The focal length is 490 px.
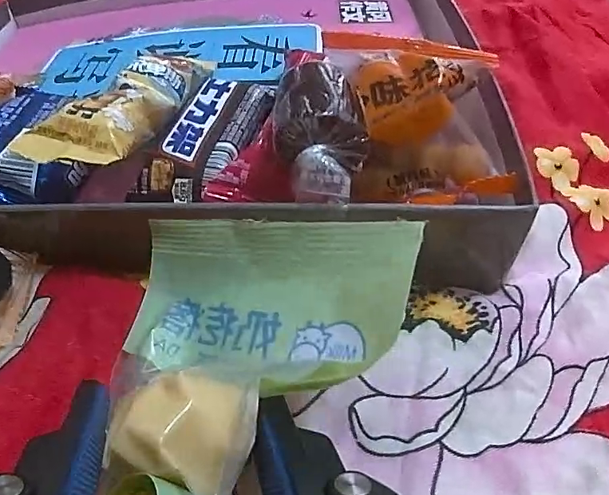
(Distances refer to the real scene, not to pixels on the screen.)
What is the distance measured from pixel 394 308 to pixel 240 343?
37mm

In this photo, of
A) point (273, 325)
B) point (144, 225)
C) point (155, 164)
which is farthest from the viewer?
point (155, 164)

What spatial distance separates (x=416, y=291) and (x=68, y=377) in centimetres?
11.3

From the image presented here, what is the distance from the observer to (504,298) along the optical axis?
0.490ft

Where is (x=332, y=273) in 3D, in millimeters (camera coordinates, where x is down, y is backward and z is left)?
(6, -110, -6)

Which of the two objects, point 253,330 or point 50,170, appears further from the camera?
point 50,170

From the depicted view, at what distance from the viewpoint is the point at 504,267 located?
0.149 meters

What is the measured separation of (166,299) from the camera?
12.8 centimetres

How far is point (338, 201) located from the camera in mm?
131

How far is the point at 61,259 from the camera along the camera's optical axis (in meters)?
0.156

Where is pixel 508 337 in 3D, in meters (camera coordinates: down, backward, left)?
(0.026, -0.141, -0.064)

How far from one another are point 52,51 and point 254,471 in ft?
0.936

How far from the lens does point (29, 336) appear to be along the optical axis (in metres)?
0.143

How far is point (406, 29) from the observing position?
0.838ft

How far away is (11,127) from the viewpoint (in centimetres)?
17.8

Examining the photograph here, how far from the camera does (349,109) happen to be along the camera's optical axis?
13.0 cm

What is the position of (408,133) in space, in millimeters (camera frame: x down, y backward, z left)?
(-35, -149, -34)

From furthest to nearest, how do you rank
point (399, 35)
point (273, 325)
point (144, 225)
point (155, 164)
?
point (399, 35) → point (155, 164) → point (144, 225) → point (273, 325)

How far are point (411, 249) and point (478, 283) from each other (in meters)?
0.061

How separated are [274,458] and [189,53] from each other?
224mm

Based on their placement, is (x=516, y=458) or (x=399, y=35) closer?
(x=516, y=458)

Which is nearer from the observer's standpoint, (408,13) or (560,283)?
(560,283)

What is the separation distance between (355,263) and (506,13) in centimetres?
23.4
